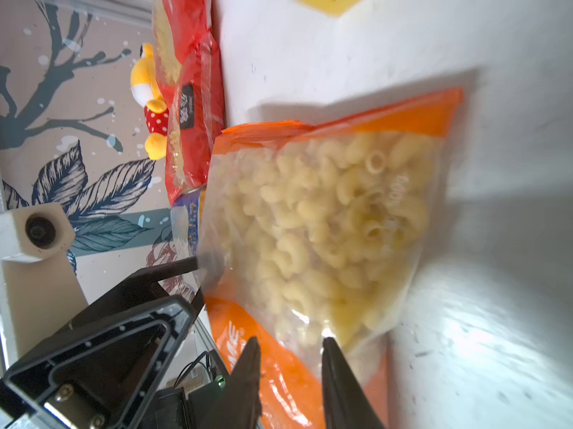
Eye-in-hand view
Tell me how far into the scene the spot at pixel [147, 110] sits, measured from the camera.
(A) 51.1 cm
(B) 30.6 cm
(A)
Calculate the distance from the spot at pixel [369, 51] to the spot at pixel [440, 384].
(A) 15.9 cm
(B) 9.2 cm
(A)
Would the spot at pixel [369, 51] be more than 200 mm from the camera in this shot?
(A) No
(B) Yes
(A)
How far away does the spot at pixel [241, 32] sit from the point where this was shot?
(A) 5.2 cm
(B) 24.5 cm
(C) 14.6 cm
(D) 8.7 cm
(B)
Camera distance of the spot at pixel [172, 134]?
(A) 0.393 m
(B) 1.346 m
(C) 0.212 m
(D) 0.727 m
(A)
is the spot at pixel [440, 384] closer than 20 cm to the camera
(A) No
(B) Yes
(B)
